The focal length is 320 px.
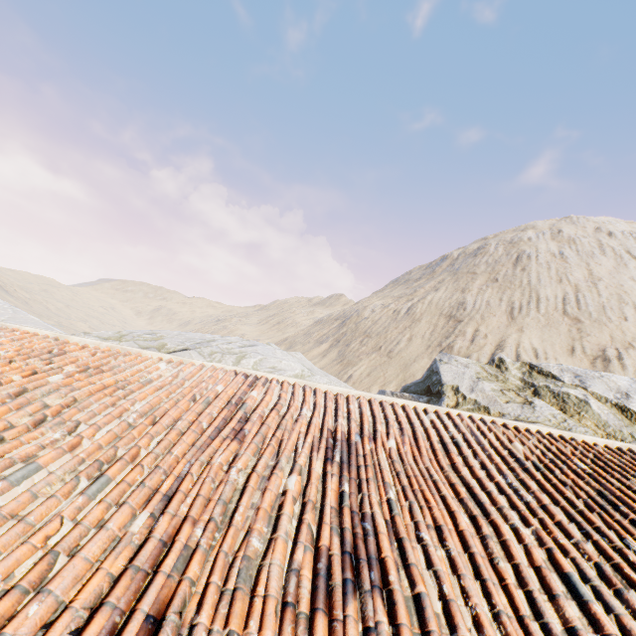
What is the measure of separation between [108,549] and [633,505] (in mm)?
5218

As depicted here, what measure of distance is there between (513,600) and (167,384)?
4373 millimetres

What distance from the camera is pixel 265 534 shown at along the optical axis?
242 centimetres

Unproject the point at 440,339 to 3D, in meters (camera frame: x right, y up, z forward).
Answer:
(15.91, -2.77, 41.22)

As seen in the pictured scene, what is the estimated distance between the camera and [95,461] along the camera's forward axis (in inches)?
111

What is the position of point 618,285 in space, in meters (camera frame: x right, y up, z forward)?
(40.06, 4.30, 42.38)

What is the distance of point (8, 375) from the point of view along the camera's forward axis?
4.02 metres

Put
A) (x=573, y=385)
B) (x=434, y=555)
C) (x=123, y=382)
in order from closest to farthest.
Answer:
(x=434, y=555) → (x=123, y=382) → (x=573, y=385)

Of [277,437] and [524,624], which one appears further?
[277,437]

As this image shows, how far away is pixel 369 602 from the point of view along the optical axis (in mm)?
2035

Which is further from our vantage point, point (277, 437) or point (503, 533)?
point (277, 437)

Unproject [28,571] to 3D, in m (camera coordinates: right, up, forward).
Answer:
(-1.69, -1.48, 1.86)

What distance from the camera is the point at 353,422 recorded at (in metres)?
4.36

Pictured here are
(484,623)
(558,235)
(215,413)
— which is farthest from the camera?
(558,235)

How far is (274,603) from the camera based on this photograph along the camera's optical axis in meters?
1.91

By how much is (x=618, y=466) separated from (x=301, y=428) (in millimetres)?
4614

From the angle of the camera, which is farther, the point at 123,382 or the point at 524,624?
the point at 123,382

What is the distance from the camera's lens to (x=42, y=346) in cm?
502

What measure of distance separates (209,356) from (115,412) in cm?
1265

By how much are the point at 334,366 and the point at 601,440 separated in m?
39.6

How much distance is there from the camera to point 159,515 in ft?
7.93

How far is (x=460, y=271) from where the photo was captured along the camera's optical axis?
61.1 m

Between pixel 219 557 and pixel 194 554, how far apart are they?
17 centimetres
